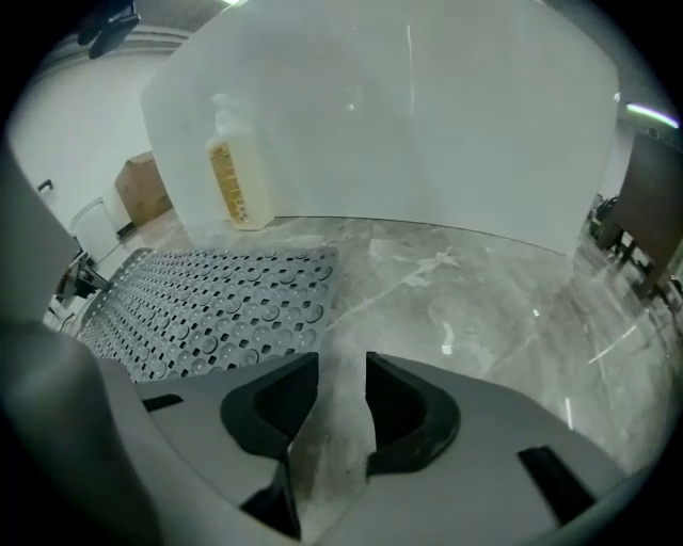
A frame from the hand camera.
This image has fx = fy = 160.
| the mat at 213,309 z distance from camera (inches) | 7.1 |
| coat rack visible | no |
